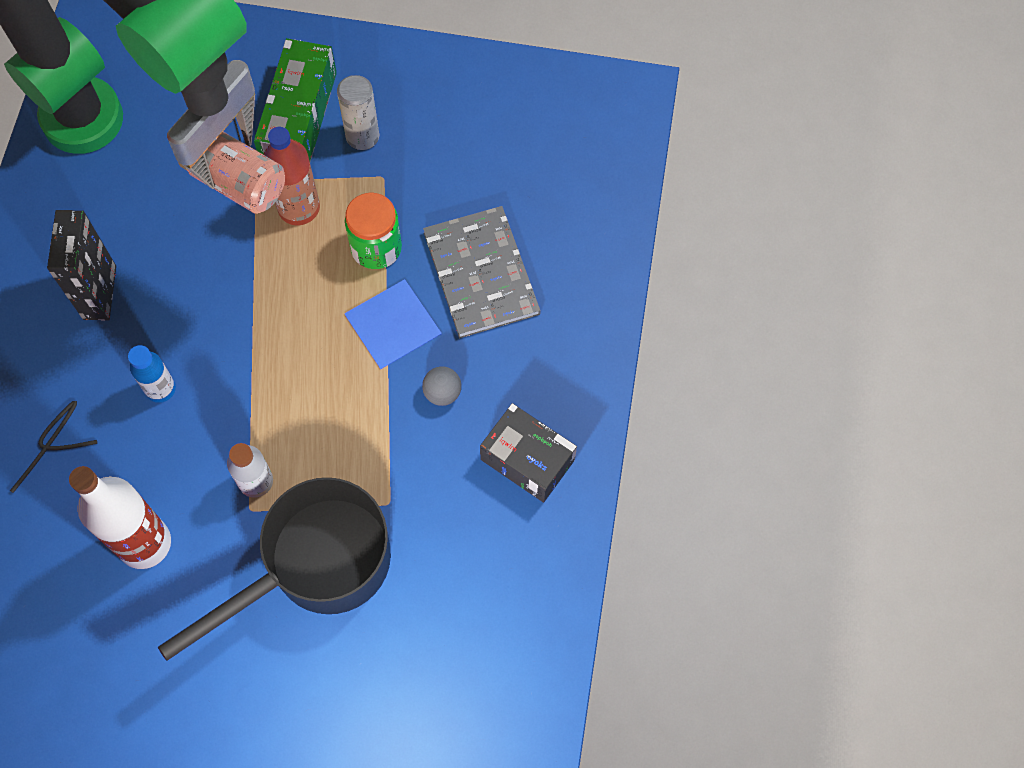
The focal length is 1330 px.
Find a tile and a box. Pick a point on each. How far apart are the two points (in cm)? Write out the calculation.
Tile: pixel (392, 324), depth ≈ 198.8 cm
Box: pixel (298, 94), depth ≈ 205.0 cm
Gap in the image plane ≈ 38.7 cm
Depth gap = 205.0 - 198.8 = 6.2 cm
Straight-line distance = √(gap in the image plane² + depth gap²) = √(38.7² + 6.2²) = 39.2 cm
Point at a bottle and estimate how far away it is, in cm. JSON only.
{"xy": [249, 470], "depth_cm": 180.3}
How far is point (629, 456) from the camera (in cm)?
274.8
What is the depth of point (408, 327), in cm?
198.7
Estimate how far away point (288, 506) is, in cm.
183.5
